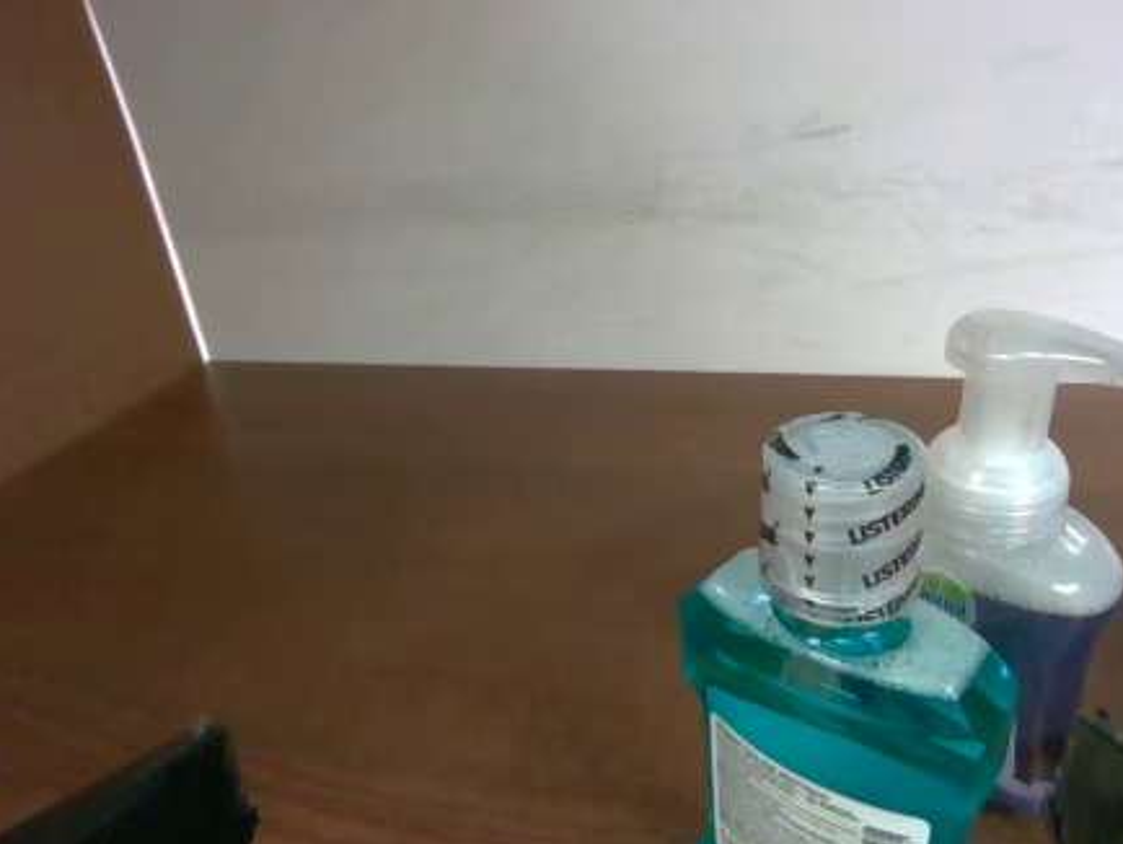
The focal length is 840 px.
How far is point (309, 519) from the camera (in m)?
0.484
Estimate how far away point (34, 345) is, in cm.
56.7
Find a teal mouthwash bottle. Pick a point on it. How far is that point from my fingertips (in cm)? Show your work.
Where the fingertips would meet: at (648, 765), depth ≈ 9.5 cm
Teal mouthwash bottle: at (857, 689), depth ≈ 16.6 cm
Forward = object depth − fingertip depth = 16.6 − 9.5 = 7.1 cm
Right of the fingertips ≈ 4.1 cm
Down from the fingertips ≈ 1.0 cm
Total distance = √(forward² + right² + down²) = √(7.1² + 4.1² + 1.0²) = 8.3 cm
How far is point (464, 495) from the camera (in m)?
0.497
